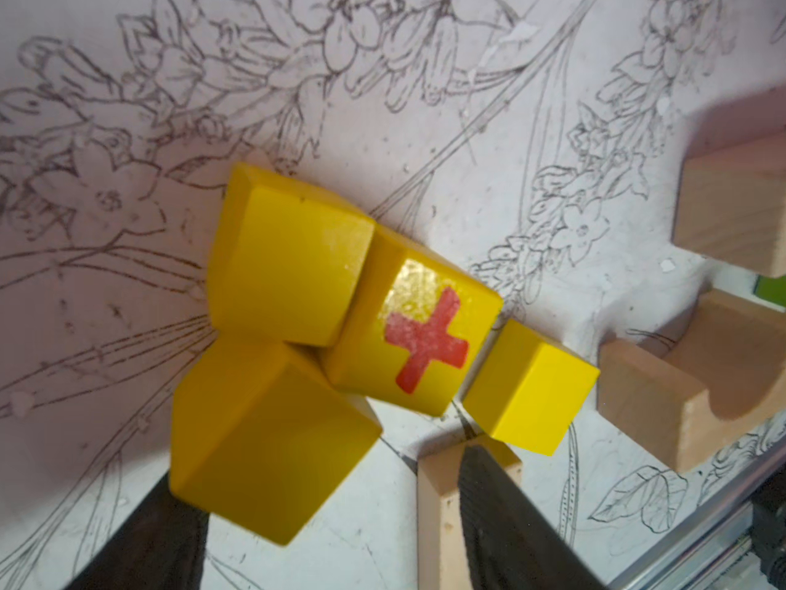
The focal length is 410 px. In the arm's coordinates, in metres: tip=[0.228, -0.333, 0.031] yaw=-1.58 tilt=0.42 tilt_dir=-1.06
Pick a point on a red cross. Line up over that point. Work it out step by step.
Red cross: at (431, 344)
Going straight down, the gripper lands at: (312, 409)
Gap right in the image ≈ 0.016 m
Gap up in the image ≈ 0.031 m
Image right, in the arm's axes = (cos(yaw), sin(yaw)) = (cos(-1.58), sin(-1.58)) = (-0.009, -1.000)
Image up, in the arm's axes = (-sin(yaw), cos(yaw)) = (1.000, -0.009)
Move = gap right × image right + gap up × image up = 0.016 × (-0.009, -1.000) + 0.031 × (1.000, -0.009) = (0.031, -0.016) m
Target = tip + move = (0.228, -0.333) + (0.031, -0.016) = (0.259, -0.349) m
Distance to move = √(0.031² + (-0.016)²) = 0.035 m
Lined up already (within 0.02 m)? 0.035 ≥ 0.02, so no
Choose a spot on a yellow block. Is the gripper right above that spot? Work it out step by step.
Yellow block: at (271, 436)
Going straight down, the gripper lands at: (312, 409)
Gap right in the image ≈ -0.017 m
Gap up in the image ≈ 0.020 m (as if seen from straight overhead; perspective puts the point's pixel below the landing spot)
Image right, in the arm's axes = (cos(yaw), sin(yaw)) = (cos(-1.58), sin(-1.58)) = (-0.009, -1.000)
Image up, in the arm's axes = (-sin(yaw), cos(yaw)) = (1.000, -0.009)
Move = gap right × image right + gap up × image up = -0.017 × (-0.009, -1.000) + 0.020 × (1.000, -0.009) = (0.020, 0.017) m
Target = tip + move = (0.228, -0.333) + (0.020, 0.017) = (0.248, -0.316) m
Distance to move = √(0.020² + 0.017²) = 0.026 m
Lined up (within 0.02 m)? 0.026 ≥ 0.02, so no
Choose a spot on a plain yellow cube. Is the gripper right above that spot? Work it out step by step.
Plain yellow cube: at (534, 383)
Going straight down, the gripper lands at: (312, 409)
Gap right in the image ≈ 0.062 m
Gap up in the image ≈ 0.003 m
Image right, in the arm's axes = (cos(yaw), sin(yaw)) = (cos(-1.58), sin(-1.58)) = (-0.009, -1.000)
Image up, in the arm's axes = (-sin(yaw), cos(yaw)) = (1.000, -0.009)
Move = gap right × image right + gap up × image up = 0.062 × (-0.009, -1.000) + 0.003 × (1.000, -0.009) = (0.002, -0.062) m
Target = tip + move = (0.228, -0.333) + (0.002, -0.062) = (0.230, -0.395) m
Distance to move = √(0.002² + (-0.062)²) = 0.062 m
Lined up (within 0.02 m)? 0.062 ≥ 0.02, so no
